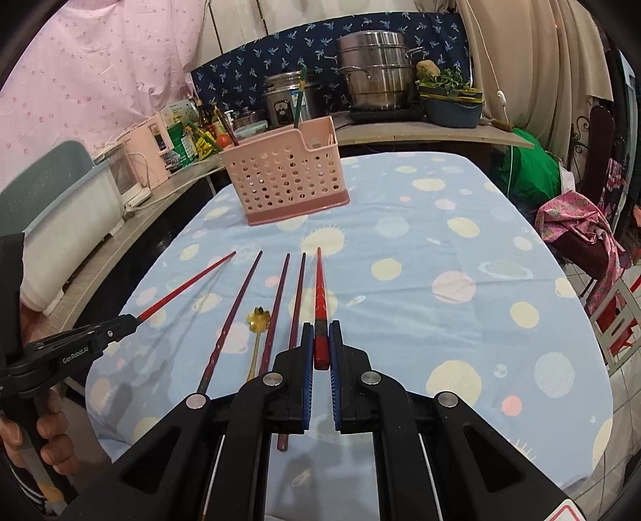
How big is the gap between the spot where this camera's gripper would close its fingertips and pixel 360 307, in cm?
12.3

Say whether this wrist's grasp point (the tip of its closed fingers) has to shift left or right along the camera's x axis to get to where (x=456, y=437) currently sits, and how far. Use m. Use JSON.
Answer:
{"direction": "right", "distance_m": 0.032}

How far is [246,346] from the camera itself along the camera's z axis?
0.787ft

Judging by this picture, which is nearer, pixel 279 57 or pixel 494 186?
pixel 494 186

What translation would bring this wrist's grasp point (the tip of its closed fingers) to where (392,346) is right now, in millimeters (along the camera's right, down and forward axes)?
(60, 31, 76)

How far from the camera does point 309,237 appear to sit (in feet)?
1.158

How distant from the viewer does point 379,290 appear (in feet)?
0.838

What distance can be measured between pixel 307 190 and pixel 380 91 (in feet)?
2.016

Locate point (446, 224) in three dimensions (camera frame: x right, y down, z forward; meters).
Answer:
(0.172, -0.062, 0.310)

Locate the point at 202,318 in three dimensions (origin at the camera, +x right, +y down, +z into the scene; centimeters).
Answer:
(-15.1, 6.2, 28.3)

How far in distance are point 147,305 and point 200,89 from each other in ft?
4.368

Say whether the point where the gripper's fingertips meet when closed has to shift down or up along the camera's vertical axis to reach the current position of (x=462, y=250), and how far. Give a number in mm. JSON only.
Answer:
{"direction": "up", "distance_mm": 59}

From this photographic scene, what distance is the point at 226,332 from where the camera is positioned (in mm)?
258

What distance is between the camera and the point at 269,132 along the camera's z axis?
372 millimetres

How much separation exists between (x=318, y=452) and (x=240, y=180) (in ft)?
1.270

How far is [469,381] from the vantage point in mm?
161

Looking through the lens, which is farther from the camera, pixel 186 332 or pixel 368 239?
pixel 368 239

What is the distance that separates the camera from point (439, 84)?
0.543m

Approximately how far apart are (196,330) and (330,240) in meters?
0.212

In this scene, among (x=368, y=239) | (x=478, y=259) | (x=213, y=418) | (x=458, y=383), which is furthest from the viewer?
(x=368, y=239)

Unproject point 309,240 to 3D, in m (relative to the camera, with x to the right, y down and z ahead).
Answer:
(-0.017, -0.041, 0.349)

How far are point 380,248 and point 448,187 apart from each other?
214 millimetres

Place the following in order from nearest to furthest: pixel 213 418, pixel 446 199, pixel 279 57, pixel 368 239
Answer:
pixel 213 418 < pixel 368 239 < pixel 446 199 < pixel 279 57

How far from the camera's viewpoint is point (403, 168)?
482mm

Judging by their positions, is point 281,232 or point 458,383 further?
point 281,232

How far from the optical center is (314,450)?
0.152 m

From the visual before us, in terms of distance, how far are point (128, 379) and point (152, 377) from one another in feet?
0.165
